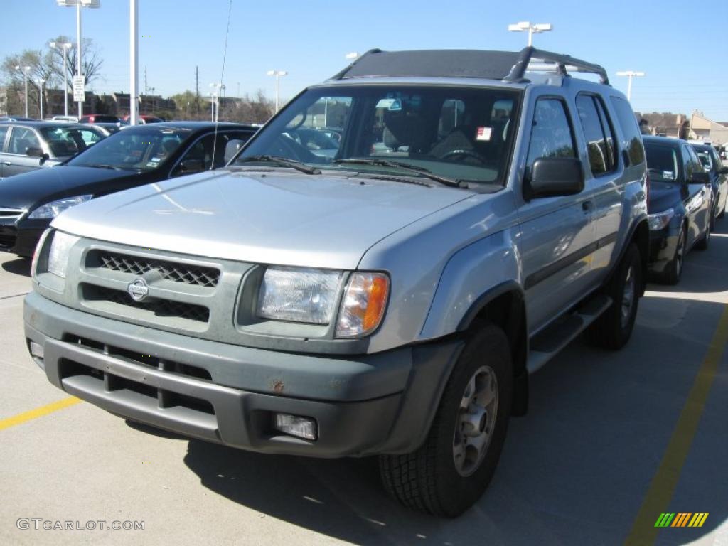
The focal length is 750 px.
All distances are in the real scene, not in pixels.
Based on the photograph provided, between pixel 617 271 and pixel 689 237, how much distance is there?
182 inches

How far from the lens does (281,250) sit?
277 cm

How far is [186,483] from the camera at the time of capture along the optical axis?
3568 millimetres

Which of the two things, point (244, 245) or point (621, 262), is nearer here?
point (244, 245)

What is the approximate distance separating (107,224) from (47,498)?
1270 millimetres

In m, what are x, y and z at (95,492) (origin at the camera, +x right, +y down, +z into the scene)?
(-1.23, 1.01, 3.43)

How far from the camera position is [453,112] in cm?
415

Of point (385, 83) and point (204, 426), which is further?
point (385, 83)

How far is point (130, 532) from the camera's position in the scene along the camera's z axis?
10.3 feet

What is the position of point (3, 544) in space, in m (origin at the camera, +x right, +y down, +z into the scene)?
(-1.45, 1.09, 2.99)

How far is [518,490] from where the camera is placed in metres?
3.64

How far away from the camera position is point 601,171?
204 inches

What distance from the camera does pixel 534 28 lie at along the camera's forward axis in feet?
99.5

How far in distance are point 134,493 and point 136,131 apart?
6376 millimetres

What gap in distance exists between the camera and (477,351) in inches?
123

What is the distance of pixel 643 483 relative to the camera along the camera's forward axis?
377cm

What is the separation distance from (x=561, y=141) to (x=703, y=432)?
6.37 feet

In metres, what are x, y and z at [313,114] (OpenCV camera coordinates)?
(-0.32, -0.99, 4.67)

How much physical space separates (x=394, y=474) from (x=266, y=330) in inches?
34.7

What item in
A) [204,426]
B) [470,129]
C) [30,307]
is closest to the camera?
[204,426]

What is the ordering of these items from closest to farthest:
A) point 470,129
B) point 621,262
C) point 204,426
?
point 204,426 < point 470,129 < point 621,262

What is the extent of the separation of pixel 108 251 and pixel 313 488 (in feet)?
4.80

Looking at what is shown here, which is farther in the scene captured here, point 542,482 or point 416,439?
point 542,482
